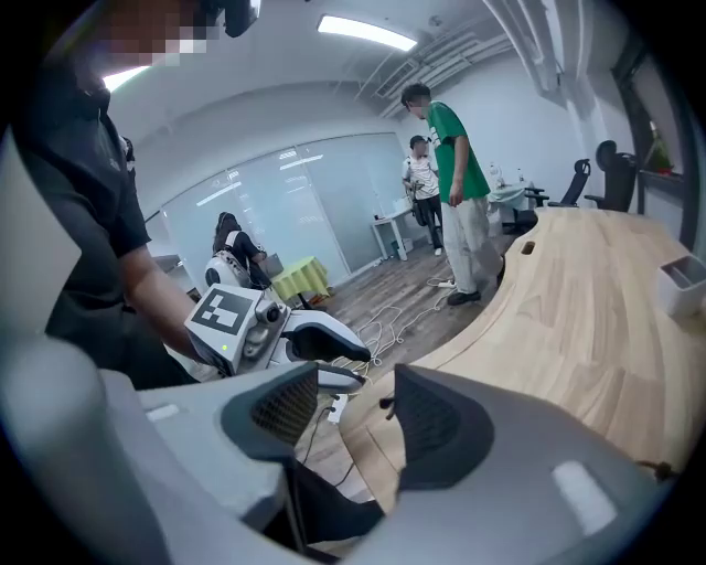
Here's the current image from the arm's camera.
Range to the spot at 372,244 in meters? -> 3.13
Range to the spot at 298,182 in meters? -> 2.35
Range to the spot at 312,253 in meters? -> 2.69
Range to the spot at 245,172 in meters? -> 1.96
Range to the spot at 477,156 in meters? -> 2.06
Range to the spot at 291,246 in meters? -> 2.52
